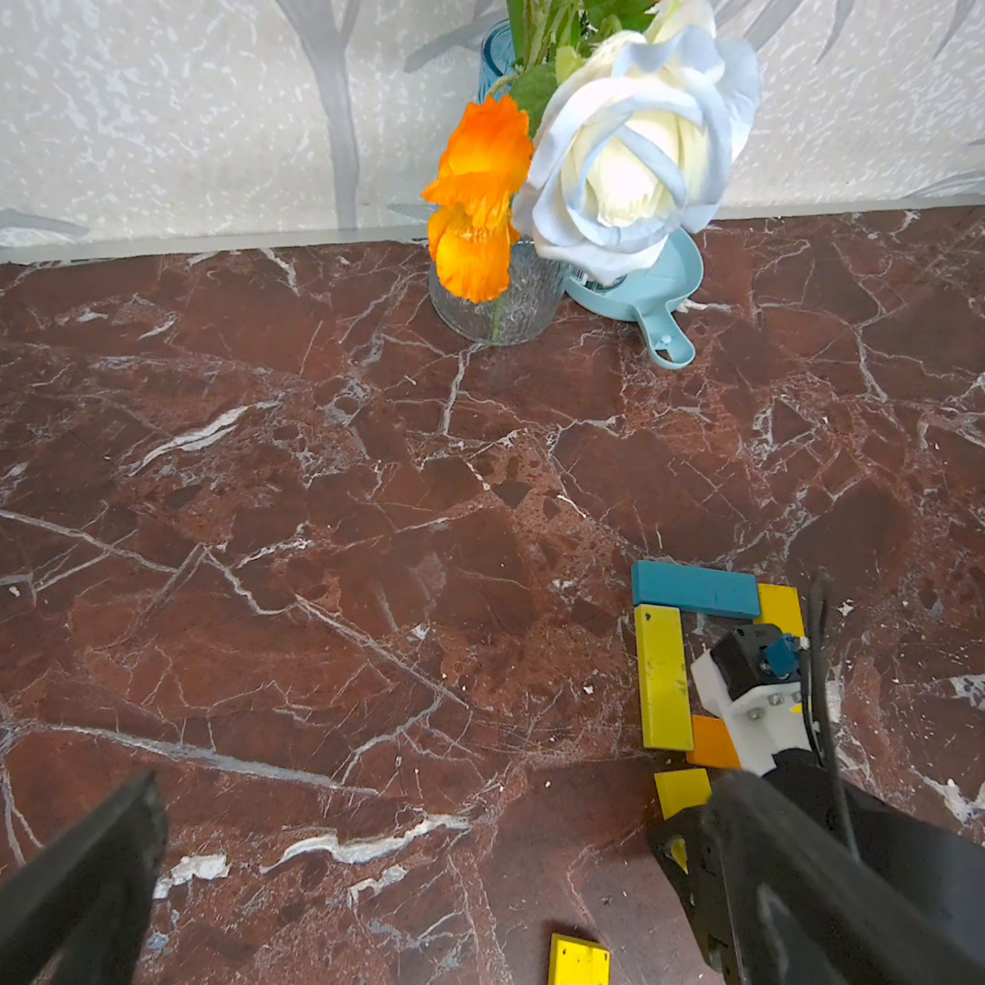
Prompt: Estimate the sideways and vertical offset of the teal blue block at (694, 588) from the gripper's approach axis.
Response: 188 mm right and 157 mm down

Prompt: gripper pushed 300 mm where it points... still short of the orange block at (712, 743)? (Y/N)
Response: N

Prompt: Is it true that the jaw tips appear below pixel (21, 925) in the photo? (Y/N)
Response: N

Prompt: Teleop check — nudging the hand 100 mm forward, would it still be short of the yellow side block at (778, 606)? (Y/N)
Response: Y

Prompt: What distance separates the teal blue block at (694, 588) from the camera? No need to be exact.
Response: about 407 mm

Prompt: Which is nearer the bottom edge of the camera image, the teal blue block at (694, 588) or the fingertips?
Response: the fingertips

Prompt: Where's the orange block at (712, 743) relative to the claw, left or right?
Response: right

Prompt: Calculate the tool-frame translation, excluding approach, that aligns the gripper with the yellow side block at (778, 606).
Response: 251 mm right and 168 mm down

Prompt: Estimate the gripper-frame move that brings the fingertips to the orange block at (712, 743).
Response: 180 mm right, 216 mm down and 192 mm forward

